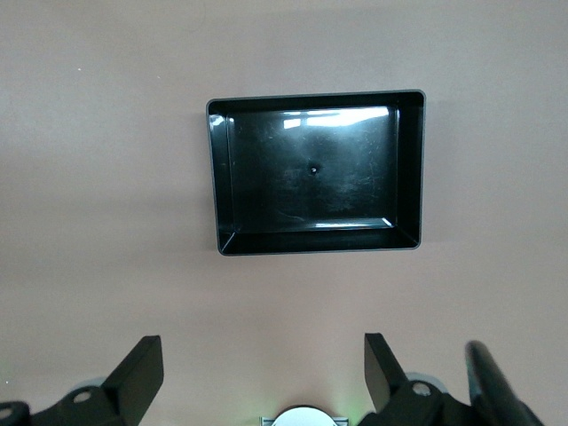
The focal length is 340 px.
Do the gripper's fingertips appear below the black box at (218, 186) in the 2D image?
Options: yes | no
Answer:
yes
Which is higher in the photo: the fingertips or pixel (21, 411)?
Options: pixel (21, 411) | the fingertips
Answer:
the fingertips
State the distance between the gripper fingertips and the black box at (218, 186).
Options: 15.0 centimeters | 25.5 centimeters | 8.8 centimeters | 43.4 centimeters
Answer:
43.4 centimeters
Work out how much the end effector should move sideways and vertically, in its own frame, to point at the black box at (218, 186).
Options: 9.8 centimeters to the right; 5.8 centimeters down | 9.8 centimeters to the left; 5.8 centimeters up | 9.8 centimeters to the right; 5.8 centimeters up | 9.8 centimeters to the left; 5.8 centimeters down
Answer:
9.8 centimeters to the left; 5.8 centimeters up
